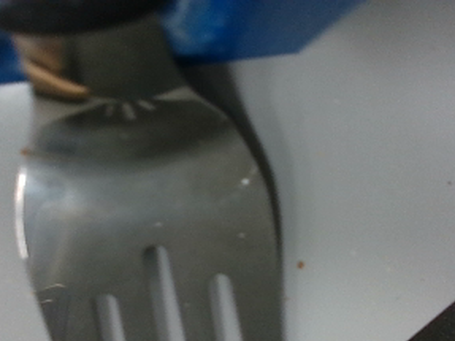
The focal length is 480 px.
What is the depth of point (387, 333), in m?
0.10
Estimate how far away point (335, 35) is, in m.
0.08
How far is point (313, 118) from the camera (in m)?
0.08
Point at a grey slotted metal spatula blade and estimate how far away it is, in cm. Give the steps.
Pixel: (146, 229)
Edges: (17, 206), (269, 197)
Span in the image = √((269 - 17)² + (206 - 197)²) = 252 px
Actual span ≈ 4.1 cm
Distance from the camera = focal length × actual span / span in the image = 480 × 4.1 / 252 = 7.8 cm
